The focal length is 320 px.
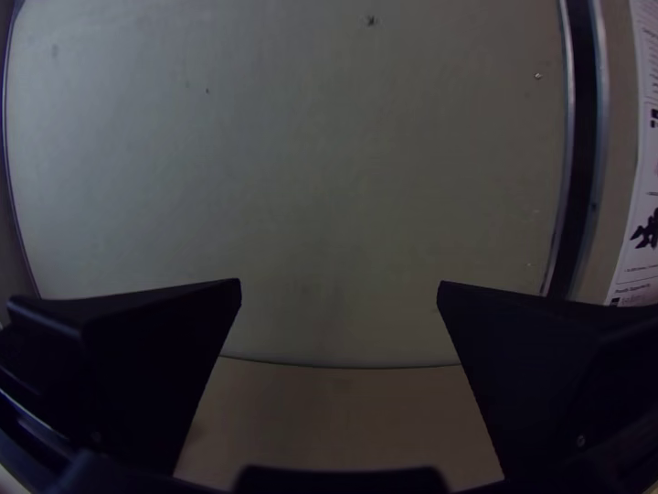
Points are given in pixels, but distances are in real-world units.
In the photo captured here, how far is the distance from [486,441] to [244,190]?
62.3cm

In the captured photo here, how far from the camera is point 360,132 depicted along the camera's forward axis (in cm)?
47.9

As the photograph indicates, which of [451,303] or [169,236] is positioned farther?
[169,236]

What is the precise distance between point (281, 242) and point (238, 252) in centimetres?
9.1

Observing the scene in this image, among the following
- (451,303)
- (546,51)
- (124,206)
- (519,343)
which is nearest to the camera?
(519,343)

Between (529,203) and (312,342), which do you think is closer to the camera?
(529,203)

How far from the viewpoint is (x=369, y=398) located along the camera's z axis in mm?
557

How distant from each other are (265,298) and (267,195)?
209 mm

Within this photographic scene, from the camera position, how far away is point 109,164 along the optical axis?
1.793 feet

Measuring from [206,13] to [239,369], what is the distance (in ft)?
2.34

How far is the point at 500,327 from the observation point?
0.232ft

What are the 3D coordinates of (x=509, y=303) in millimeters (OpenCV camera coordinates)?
(44, 15, 68)

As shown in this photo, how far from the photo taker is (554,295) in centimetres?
54.2

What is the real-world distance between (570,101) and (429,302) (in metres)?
0.47

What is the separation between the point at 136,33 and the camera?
17.22 inches

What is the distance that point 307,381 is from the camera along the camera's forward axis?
1.976 ft

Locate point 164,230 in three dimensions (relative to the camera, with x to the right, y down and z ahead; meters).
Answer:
(-0.339, -0.027, 0.587)

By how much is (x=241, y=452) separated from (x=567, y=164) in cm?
76.4

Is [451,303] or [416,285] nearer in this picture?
[451,303]

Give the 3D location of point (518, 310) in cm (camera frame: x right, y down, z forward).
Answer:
(4.4, 1.6, 6.3)

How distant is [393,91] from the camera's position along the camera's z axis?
44.8 cm

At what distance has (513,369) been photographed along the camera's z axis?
0.212 ft

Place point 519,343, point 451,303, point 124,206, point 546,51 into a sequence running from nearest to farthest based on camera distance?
point 519,343 < point 451,303 < point 546,51 < point 124,206
